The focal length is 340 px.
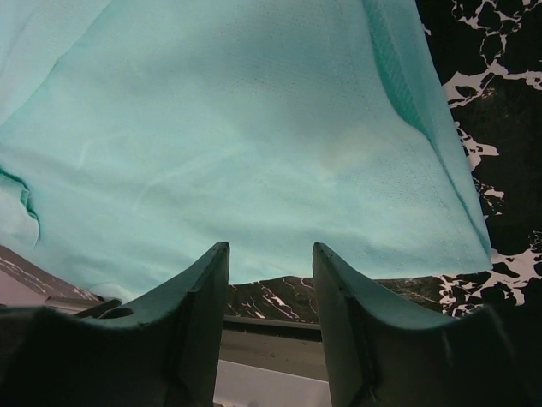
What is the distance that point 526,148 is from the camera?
0.450 feet

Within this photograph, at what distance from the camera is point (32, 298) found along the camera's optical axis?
756 millimetres

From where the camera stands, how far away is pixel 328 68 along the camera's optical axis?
0.469 ft

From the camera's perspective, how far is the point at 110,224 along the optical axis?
0.33 meters

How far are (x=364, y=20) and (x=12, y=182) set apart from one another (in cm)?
36.5

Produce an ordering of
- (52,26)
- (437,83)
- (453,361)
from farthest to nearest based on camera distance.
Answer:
(52,26) → (437,83) → (453,361)

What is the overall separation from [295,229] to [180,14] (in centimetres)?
14.4

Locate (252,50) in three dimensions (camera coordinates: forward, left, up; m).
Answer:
(0.149, 0.008, 0.068)

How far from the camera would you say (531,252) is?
0.18 m

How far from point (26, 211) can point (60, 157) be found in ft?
0.53

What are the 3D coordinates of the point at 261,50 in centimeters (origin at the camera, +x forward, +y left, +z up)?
(14.7, 0.4, 6.7)

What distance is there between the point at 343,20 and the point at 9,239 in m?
0.56

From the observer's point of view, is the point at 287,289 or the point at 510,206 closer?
the point at 510,206

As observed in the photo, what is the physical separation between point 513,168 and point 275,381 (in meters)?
0.52

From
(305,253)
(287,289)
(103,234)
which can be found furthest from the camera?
(103,234)

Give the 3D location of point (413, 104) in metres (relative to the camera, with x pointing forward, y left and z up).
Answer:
(0.141, -0.060, 0.042)

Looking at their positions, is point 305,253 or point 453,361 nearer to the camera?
point 453,361

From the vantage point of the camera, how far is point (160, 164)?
23.2cm

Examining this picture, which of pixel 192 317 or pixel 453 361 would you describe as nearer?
pixel 453 361

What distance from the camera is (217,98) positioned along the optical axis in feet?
0.57

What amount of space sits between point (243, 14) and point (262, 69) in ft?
0.08

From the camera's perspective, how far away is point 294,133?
17.4 centimetres

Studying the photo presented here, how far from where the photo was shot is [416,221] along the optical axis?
7.40 inches
